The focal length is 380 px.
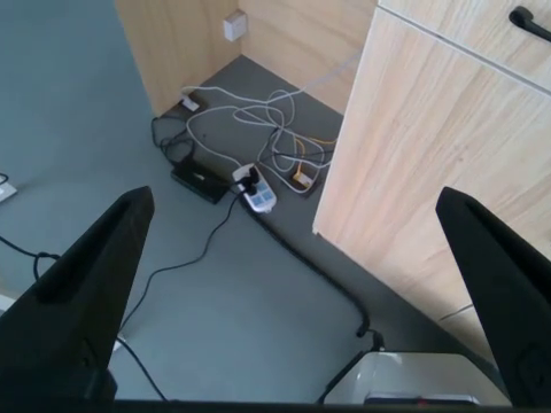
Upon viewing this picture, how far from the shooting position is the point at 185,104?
4.291ft

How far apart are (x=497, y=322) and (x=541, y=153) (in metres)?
0.534

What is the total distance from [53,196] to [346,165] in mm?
899

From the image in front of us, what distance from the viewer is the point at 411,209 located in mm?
774

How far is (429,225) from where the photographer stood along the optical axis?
771 mm

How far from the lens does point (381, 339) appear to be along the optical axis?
1011 millimetres

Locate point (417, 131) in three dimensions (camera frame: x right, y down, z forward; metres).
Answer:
(0.233, -0.124, 0.629)

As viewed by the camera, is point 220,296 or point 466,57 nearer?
point 466,57

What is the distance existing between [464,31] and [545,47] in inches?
3.59

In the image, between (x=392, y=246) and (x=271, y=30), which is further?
(x=271, y=30)

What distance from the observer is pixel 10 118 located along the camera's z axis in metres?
1.282

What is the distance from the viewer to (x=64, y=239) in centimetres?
109.2

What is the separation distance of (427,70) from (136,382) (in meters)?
0.932

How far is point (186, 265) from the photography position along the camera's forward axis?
108.1cm

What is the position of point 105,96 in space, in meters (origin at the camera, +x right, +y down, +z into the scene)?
(-0.608, -0.390, 1.343)

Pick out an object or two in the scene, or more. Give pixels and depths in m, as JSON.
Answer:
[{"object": "power strip", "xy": [256, 197], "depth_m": 1.161}, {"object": "drawer fronts", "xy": [454, 137], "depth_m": 0.593}]

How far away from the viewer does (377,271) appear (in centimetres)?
104.4

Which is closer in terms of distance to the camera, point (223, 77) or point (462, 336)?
point (462, 336)
